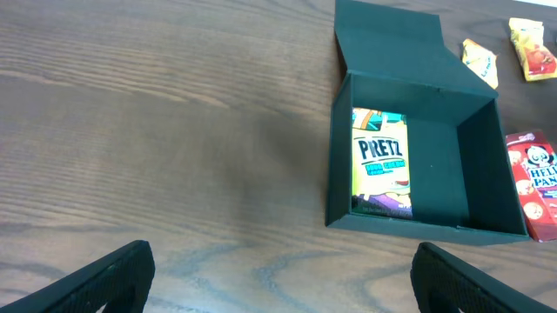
* **the Hello Panda box at pixel 533,157 offset from the gripper tips along pointing direction:** 266 millimetres.
* **the Hello Panda box at pixel 533,157 lateral offset from jaws:** 338 millimetres right.
